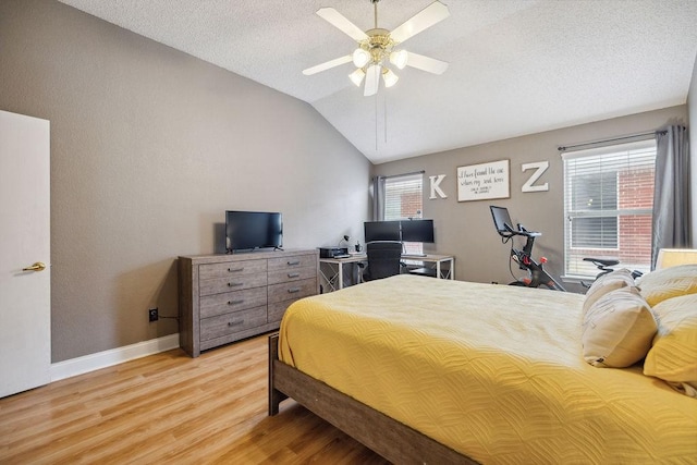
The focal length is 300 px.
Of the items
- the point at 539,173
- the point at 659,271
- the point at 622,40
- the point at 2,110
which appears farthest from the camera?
the point at 539,173

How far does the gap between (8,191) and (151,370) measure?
1.62 metres

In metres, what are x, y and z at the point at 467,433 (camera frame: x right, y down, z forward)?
(0.42, 0.70, 1.06)

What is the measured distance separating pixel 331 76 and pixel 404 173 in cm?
204

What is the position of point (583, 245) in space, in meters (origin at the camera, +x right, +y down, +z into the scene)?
(2.76, 0.15, 3.58)

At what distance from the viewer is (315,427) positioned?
1.73 meters

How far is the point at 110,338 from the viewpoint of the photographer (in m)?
2.58

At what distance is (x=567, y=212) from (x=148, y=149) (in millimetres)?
4592

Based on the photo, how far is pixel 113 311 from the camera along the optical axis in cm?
260

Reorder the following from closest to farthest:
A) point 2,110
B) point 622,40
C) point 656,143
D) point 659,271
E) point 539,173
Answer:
1. point 659,271
2. point 2,110
3. point 622,40
4. point 656,143
5. point 539,173

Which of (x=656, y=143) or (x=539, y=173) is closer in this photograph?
(x=656, y=143)

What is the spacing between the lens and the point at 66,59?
7.82 ft

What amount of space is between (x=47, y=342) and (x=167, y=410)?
112 cm

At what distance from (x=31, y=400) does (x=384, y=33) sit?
3435mm

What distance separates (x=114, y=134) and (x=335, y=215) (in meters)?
2.83

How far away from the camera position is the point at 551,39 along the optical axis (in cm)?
268

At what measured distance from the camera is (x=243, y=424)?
176cm

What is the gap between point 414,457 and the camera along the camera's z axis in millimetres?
1187

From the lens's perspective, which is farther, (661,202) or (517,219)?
(517,219)

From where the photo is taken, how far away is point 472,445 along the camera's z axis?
1046mm

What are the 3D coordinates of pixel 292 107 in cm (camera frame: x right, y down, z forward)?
(-75, -167, 405)

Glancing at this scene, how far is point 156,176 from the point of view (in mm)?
2855

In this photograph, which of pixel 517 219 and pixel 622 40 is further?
pixel 517 219
